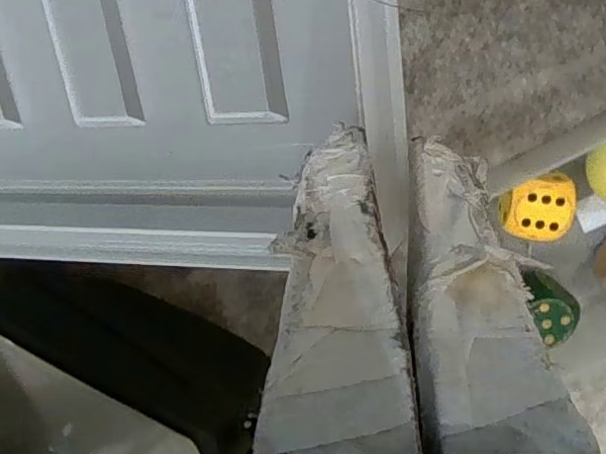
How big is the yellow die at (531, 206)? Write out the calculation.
Actual size ~ 6.1 cm
Edges: (499, 206), (575, 206)
Size in pixels = 575 - 499 = 76 px
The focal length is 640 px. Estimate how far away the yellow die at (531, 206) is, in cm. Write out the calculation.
Depth = focal length * actual size / size in pixels = 640 * 6.1 / 76 = 51.4 cm
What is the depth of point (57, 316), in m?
0.38
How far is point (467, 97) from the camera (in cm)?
54.3
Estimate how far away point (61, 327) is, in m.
0.37
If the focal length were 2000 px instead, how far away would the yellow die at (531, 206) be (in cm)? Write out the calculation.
Depth = focal length * actual size / size in pixels = 2000 * 6.1 / 76 = 160.5 cm
